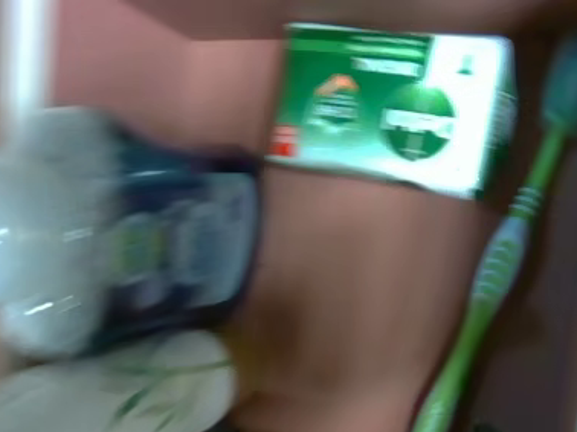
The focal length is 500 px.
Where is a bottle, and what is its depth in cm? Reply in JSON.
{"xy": [78, 229], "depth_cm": 14.0}
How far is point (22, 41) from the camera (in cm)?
16.2
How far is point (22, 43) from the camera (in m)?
0.162
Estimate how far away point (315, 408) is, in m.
0.235
